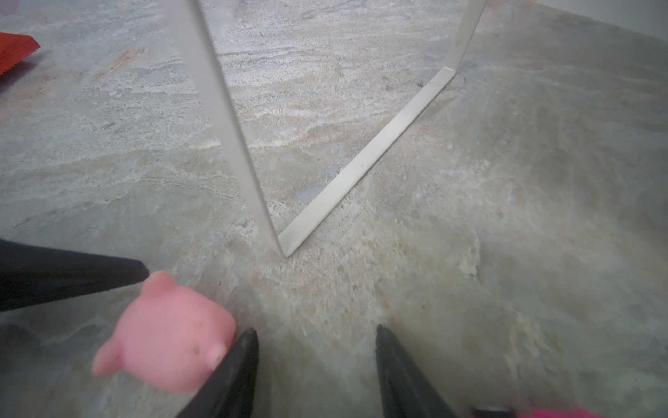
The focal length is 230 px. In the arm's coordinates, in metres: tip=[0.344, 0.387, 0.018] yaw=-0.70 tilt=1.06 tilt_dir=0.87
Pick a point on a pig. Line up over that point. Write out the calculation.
Pig: pixel (170, 343)
Where the gripper would land: (313, 343)
Error right in the picture ≈ -0.047 m
Error up in the picture ≈ -0.002 m
Picture right, in the arm's axes = (cos(yaw), sin(yaw)) = (cos(-0.70), sin(-0.70)) = (0.765, -0.644)
Picture up, in the arm's axes = (-sin(yaw), cos(yaw)) = (0.644, 0.765)
Move = error right × picture right + error up × picture up = -0.047 × (0.765, -0.644) + (-0.002) × (0.644, 0.765) = (-0.037, 0.029) m
Goal = tip + move = (0.344, 0.387) + (-0.037, 0.029) = (0.307, 0.416) m
Distance to move = √((-0.037)² + 0.029²) = 0.047 m
Lined up before the move (within 0.02 m)? 0.047 ≥ 0.02, so no
